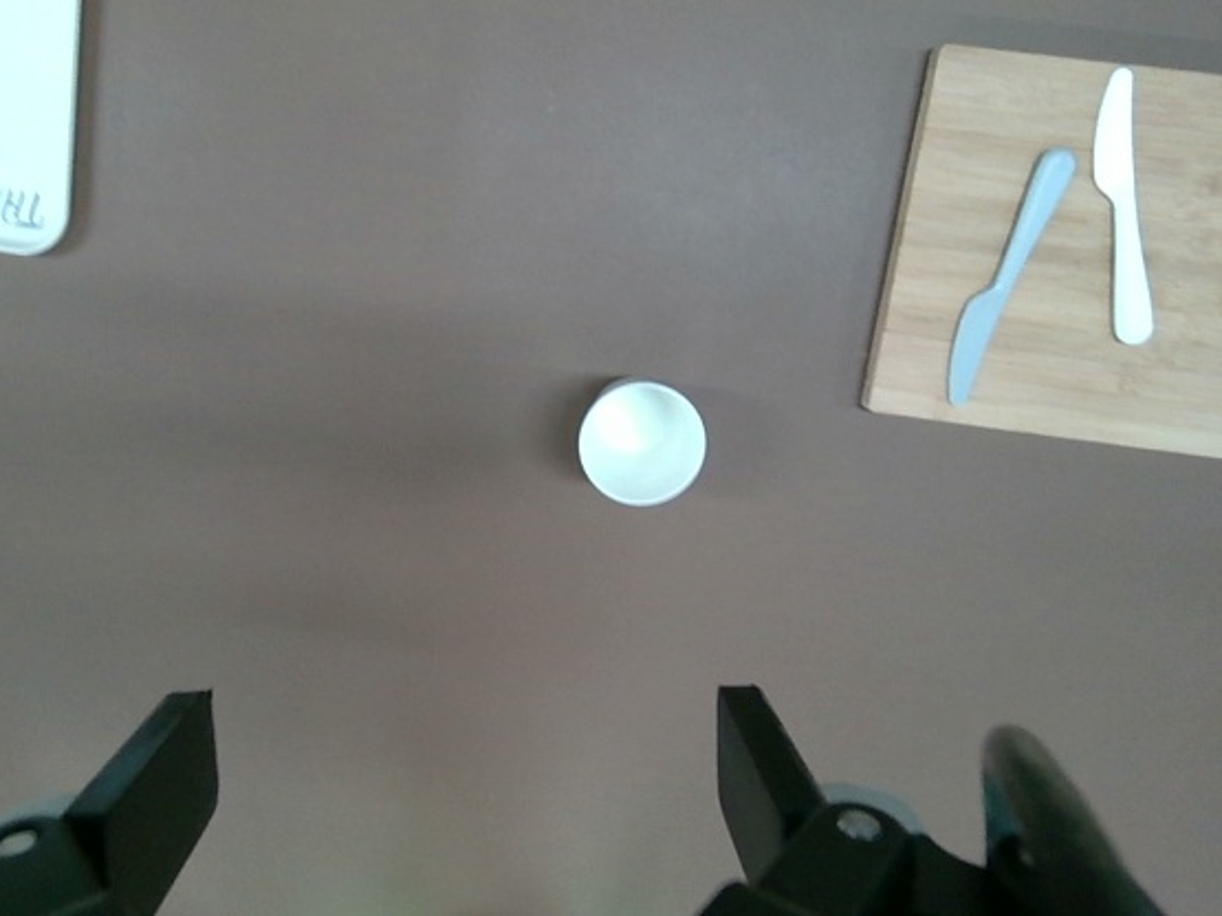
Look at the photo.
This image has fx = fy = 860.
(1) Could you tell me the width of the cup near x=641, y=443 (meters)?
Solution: 0.085 m
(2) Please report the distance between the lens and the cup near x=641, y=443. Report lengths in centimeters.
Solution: 58.6 cm
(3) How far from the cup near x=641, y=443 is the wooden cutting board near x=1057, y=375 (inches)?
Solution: 11.1 in
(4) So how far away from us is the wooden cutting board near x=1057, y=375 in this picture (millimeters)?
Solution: 566 mm
